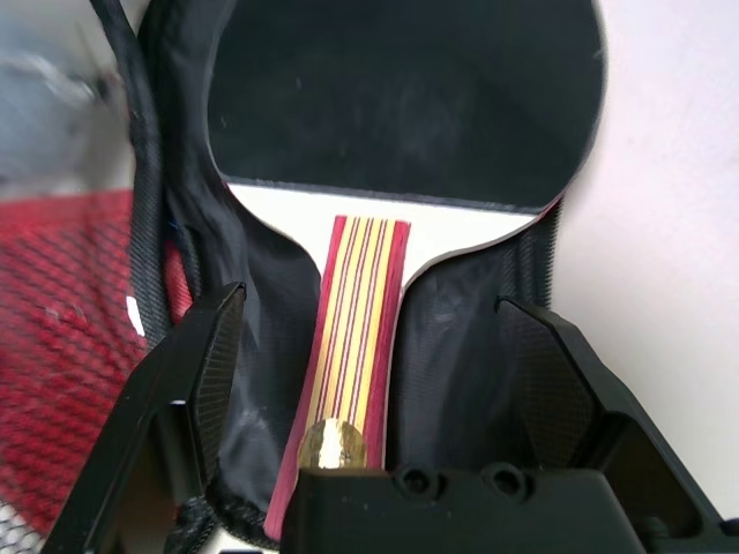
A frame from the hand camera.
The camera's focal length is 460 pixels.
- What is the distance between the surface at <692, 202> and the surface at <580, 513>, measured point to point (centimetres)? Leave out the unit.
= 13.8
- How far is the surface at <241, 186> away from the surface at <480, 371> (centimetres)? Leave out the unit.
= 10.8
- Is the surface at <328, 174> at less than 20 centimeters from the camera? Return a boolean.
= true
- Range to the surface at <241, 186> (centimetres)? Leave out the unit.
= 16.7
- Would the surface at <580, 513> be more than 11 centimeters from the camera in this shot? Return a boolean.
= false
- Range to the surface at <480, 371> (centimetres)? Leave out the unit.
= 15.6
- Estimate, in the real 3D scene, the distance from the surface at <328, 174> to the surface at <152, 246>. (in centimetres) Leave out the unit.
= 6.6
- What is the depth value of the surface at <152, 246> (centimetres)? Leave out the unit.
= 15.4
